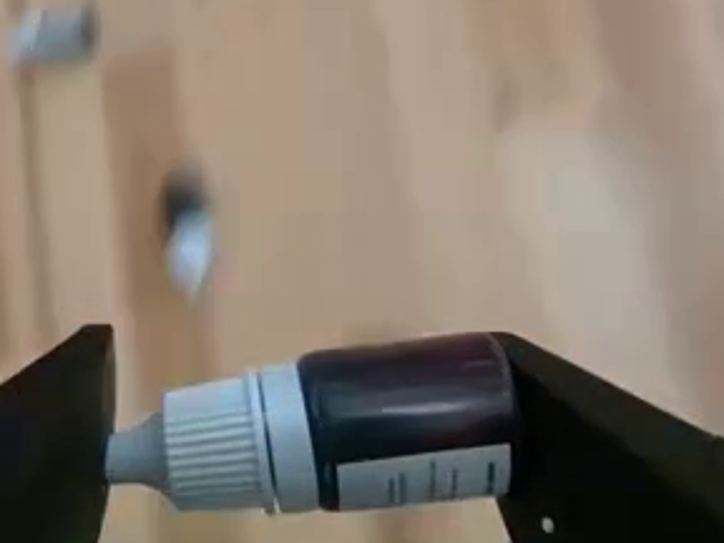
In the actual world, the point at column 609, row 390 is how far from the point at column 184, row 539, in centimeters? Somewhere around 28.9 cm.
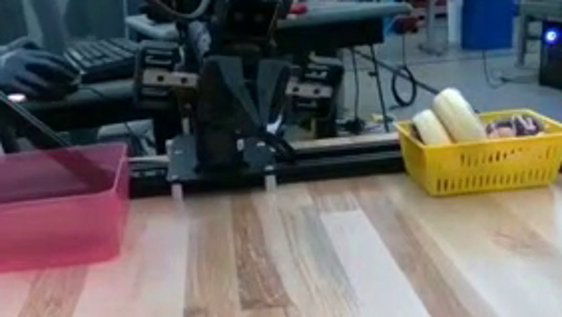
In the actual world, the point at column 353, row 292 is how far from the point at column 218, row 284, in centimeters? Somewhere around 10.9 cm.
